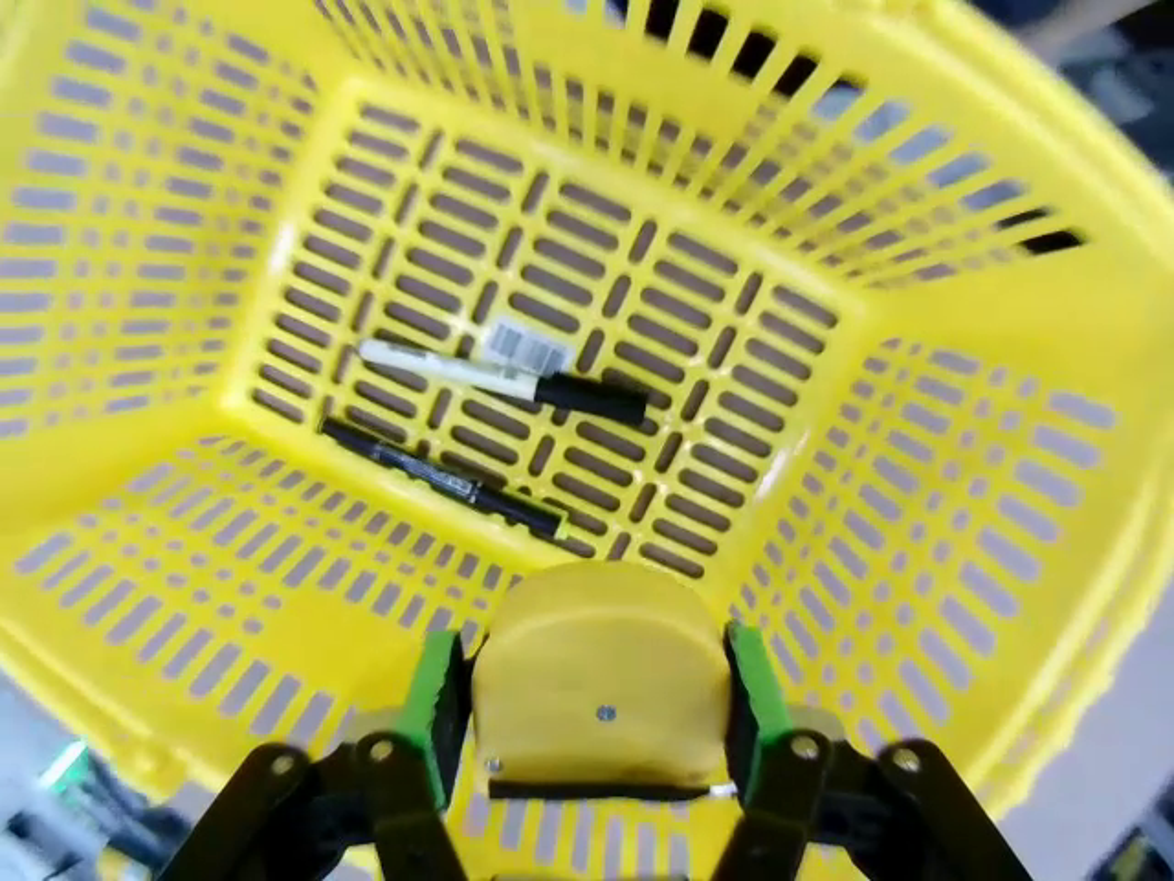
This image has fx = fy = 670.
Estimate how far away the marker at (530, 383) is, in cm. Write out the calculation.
Actual size ≈ 13.5 cm
Endpoints: (359, 343), (645, 410)
Apparent size = √((645 − 359)² + (410 − 343)²) = 294 px
Depth = focal length × actual size / apparent size = 670 × 13.5 / 294 = 30.8 cm
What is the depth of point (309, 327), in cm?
30.8
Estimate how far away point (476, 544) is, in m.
0.321
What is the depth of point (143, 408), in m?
0.254
